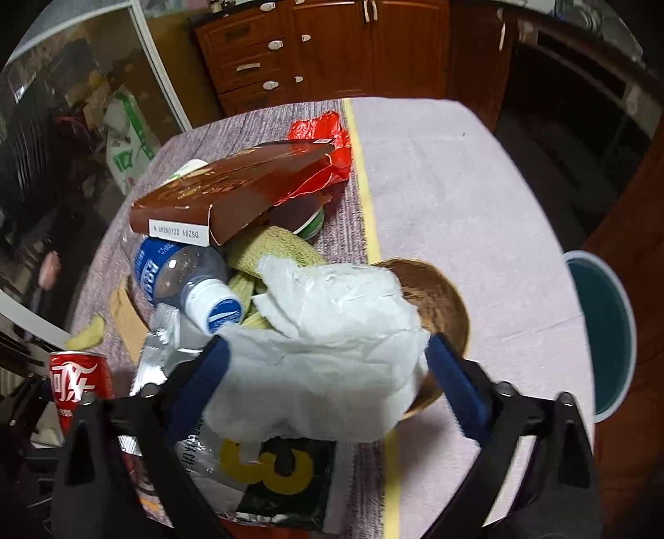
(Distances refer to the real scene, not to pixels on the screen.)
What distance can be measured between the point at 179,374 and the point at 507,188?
1.046 ft

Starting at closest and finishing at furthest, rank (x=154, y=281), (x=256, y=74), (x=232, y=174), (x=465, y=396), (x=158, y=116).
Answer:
(x=465, y=396) < (x=154, y=281) < (x=232, y=174) < (x=158, y=116) < (x=256, y=74)

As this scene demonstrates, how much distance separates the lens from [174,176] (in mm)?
214

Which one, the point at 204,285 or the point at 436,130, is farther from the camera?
the point at 436,130

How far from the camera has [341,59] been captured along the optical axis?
92.5 cm

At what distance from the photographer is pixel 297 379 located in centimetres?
9.5

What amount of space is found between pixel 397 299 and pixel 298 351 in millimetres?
53

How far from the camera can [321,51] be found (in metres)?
0.89

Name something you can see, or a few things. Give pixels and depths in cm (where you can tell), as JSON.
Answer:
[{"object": "teal trash bin", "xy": [601, 340]}, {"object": "crumpled white tissue", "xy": [332, 343], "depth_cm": 10.5}, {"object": "brown wicker bowl", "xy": [435, 298], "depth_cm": 15.3}, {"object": "red wrapper", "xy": [323, 137], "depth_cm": 26.9}, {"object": "silver snack bag", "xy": [265, 464]}]

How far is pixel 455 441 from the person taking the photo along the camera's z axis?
123mm

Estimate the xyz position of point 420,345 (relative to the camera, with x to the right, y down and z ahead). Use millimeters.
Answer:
(39, 33, 101)

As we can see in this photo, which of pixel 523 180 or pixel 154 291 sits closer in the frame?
pixel 154 291

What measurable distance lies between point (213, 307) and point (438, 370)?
0.11 m

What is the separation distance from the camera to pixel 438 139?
276 mm

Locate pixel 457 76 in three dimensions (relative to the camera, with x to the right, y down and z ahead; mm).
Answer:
(636, -941, 867)

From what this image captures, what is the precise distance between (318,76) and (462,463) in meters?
1.41

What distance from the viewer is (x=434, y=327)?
0.496 feet

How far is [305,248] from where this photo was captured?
0.545 feet
